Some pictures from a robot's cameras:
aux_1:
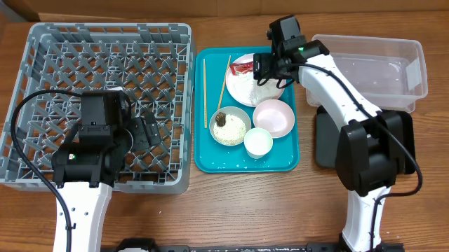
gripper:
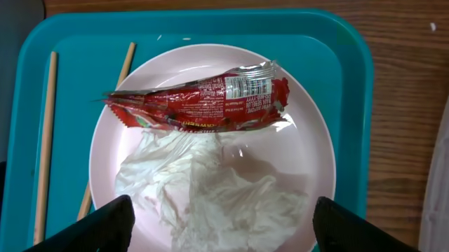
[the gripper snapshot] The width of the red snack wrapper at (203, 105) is 3.6 centimetres.
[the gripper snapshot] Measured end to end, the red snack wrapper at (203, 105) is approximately 13.2 centimetres.
